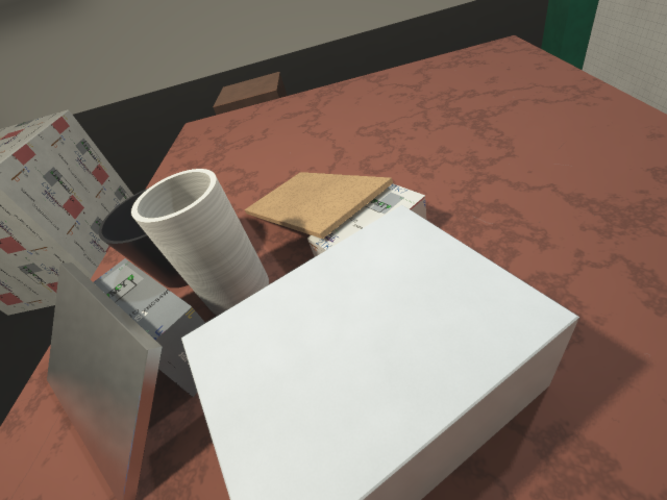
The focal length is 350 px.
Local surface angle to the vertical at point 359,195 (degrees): 77°
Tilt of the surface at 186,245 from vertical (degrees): 0°
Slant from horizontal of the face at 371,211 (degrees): 0°
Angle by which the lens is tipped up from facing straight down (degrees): 48°
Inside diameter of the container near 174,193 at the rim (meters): 0.056 meters
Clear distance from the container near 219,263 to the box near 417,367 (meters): 0.062 meters
